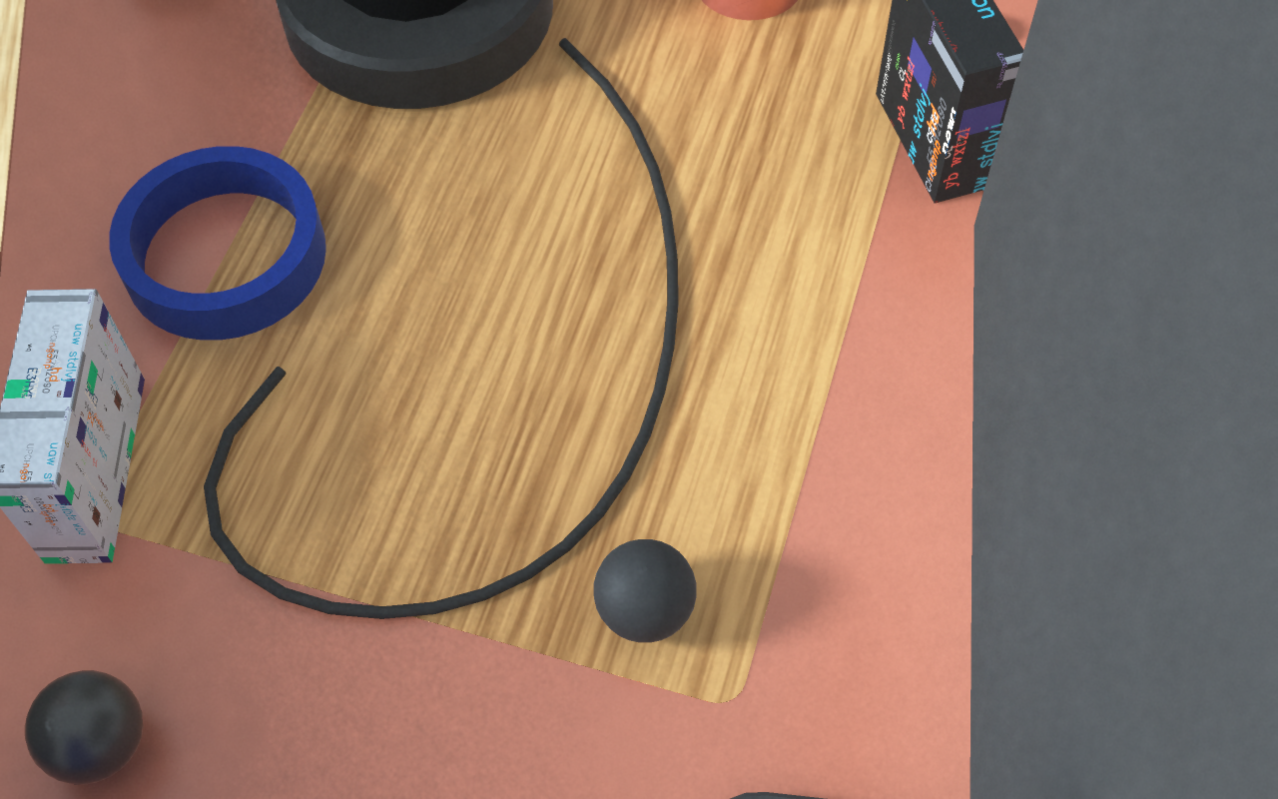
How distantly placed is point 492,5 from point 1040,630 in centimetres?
49.5

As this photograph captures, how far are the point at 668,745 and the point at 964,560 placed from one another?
0.148m

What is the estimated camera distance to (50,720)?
577 mm

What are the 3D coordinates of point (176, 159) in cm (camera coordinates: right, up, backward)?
(-21.9, 11.4, -73.7)

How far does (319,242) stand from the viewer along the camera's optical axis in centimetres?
72.3

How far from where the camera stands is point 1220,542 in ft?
0.810

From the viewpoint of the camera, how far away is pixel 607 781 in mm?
605

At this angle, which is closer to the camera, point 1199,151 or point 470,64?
point 1199,151

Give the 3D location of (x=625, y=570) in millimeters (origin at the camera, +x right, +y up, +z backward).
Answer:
(-5, -67, -607)

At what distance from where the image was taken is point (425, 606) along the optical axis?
2.093ft

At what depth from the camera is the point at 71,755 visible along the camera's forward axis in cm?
57.7

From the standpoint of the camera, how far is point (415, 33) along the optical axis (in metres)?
0.763

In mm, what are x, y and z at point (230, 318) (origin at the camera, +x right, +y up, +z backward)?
(-184, 37, -700)

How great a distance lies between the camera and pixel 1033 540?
401mm

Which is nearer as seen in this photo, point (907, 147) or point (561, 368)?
point (561, 368)

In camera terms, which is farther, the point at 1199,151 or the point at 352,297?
the point at 352,297

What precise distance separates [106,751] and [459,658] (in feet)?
0.454

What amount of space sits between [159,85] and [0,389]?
186mm

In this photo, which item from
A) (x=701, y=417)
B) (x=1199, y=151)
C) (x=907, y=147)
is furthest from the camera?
(x=907, y=147)

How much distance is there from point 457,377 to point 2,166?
4.676ft

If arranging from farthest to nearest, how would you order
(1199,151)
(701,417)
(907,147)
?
(907,147) > (701,417) > (1199,151)

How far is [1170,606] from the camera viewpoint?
27.1cm

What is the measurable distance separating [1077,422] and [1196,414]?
95 mm
